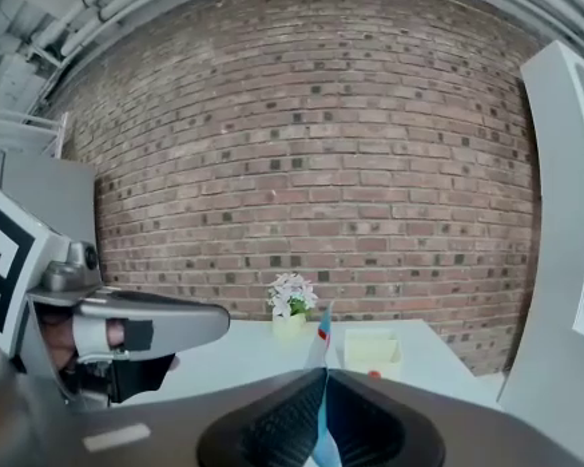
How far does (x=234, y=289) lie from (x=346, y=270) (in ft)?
1.453

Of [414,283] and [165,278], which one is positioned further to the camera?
[165,278]

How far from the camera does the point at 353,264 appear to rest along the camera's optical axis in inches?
27.04

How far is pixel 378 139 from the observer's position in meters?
0.662

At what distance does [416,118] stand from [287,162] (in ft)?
1.642

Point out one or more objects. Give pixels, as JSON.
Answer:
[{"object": "packet", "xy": [320, 416]}]

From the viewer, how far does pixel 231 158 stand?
768 mm

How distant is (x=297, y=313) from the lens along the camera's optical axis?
1.923 ft

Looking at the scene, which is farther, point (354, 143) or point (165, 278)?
point (165, 278)

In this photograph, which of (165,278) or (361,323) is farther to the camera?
(165,278)

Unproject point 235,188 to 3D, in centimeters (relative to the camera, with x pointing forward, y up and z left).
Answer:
(76.6, 17.1, 20.9)

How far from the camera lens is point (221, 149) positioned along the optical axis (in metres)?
0.776

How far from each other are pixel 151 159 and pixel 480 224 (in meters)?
1.402

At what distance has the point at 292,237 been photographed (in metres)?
0.728

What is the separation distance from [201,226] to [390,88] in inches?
35.16

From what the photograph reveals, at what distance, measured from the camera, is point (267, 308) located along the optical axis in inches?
29.62

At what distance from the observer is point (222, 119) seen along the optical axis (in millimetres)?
774

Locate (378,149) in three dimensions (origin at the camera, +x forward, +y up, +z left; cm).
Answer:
(66.3, 30.7, -29.4)
